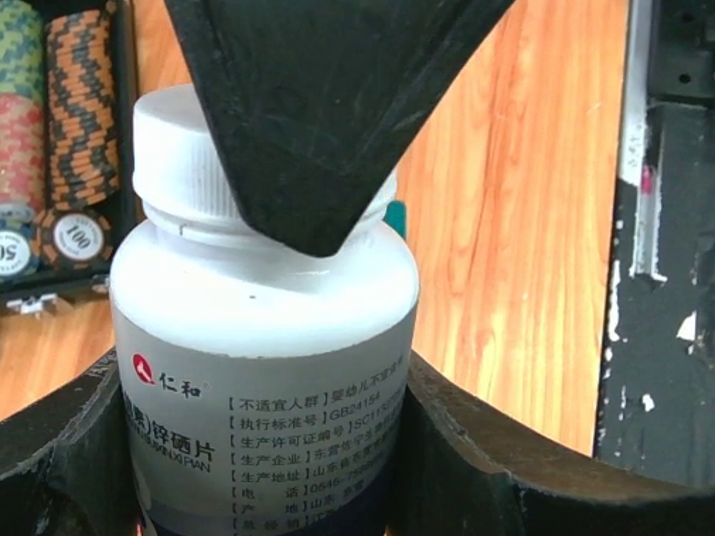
(1) Is the camera closer to pixel <122, 137> than to pixel <237, 154>? True or false?
Solution: false
(2) How far off is the white bottle at <264, 320> from pixel <237, 154>? No need to be exact.
Solution: 2 centimetres
(3) does the camera sit more than 14 centimetres from the white bottle at <264, 320>
True or false?
Solution: false
